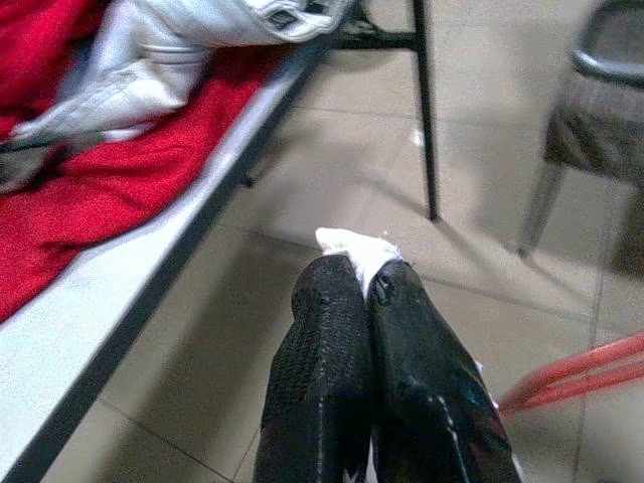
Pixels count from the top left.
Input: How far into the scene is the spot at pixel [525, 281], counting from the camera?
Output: 0.911 m
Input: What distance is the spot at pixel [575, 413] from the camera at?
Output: 0.742 m
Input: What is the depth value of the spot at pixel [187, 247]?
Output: 0.227 m
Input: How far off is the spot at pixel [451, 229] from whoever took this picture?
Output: 1.039 m
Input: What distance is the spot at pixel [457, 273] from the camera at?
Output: 0.967 m
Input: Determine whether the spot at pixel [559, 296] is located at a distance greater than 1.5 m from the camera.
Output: No
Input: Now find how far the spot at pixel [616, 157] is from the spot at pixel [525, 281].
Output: 0.359 m
